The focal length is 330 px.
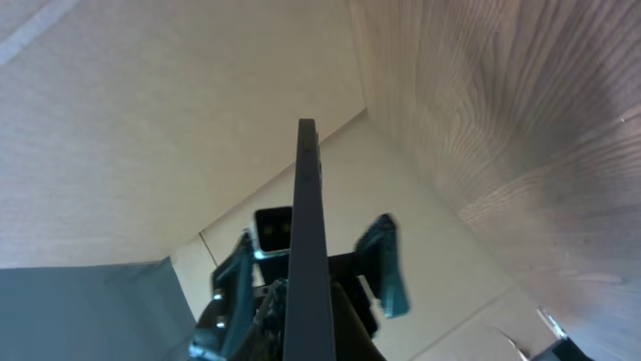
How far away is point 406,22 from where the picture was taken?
0.41 m

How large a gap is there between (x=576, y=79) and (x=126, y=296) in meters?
3.34

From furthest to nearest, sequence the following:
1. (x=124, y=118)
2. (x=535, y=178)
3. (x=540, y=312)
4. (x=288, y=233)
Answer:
(x=540, y=312) → (x=124, y=118) → (x=535, y=178) → (x=288, y=233)

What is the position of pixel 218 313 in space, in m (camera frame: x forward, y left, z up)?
(0.214, 0.065, -0.089)

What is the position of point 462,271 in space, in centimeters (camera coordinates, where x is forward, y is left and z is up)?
(85.9, -38.4, -24.5)

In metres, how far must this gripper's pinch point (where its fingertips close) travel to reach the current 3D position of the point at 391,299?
0.16

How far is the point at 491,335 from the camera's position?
2.678 feet

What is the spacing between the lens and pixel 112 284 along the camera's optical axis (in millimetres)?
2765

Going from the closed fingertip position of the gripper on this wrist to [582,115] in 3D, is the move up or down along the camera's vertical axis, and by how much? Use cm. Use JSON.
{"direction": "up", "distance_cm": 8.8}

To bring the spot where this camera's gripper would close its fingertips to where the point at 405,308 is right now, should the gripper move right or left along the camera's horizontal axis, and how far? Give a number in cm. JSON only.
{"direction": "right", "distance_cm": 6.3}

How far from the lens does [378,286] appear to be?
0.25m

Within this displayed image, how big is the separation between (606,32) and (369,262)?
0.23 m

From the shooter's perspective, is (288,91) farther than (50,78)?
Yes

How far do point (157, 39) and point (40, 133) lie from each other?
7.36 inches

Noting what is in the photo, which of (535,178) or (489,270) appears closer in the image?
(535,178)

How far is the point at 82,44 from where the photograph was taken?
34.4 centimetres

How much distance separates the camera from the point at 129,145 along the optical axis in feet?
1.66

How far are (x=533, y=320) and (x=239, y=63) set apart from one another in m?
0.89

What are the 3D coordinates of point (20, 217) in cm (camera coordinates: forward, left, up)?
(49.7, 45.9, -5.9)

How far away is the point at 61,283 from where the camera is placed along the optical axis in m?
2.37

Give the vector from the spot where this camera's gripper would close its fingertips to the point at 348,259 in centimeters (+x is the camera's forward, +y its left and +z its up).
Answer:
(18.0, -2.6, -3.3)

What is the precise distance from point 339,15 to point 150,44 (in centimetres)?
30.5

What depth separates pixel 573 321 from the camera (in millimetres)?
645

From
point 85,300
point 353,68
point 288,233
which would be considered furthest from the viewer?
point 85,300

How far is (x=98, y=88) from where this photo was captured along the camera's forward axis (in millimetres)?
395

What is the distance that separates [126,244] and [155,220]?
0.10 m

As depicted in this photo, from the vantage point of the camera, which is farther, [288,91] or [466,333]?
[466,333]
